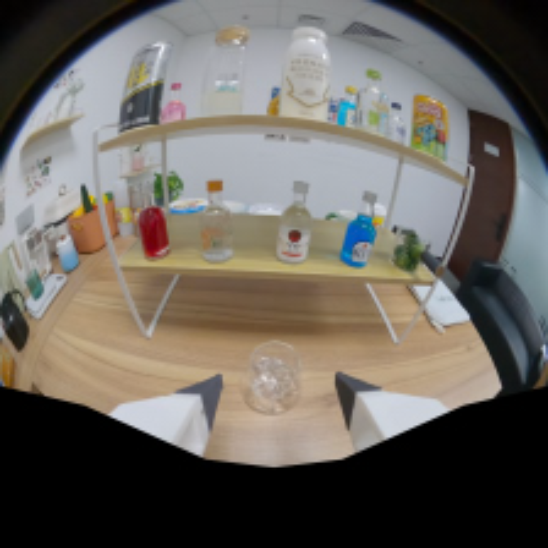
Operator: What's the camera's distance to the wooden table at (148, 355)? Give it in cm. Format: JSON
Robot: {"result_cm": 30.0}
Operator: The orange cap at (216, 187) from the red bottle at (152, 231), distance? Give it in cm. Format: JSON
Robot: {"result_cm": 9.9}
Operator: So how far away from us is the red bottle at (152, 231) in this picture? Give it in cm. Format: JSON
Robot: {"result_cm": 23.2}
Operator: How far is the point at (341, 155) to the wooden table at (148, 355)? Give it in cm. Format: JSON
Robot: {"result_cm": 210.0}
